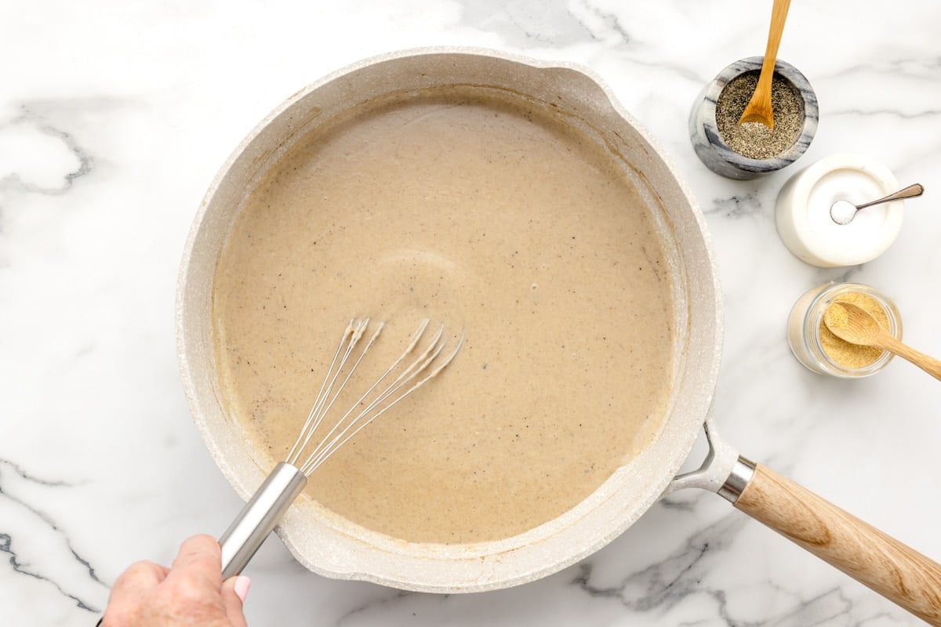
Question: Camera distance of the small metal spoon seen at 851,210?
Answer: The depth is 57.0 cm.

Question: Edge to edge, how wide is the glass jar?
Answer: Somewhere near 6.1 cm.

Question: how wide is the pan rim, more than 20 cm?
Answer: yep

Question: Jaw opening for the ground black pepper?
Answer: Something like 4.7 cm.

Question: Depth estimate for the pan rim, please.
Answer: Close to 52.9 cm.

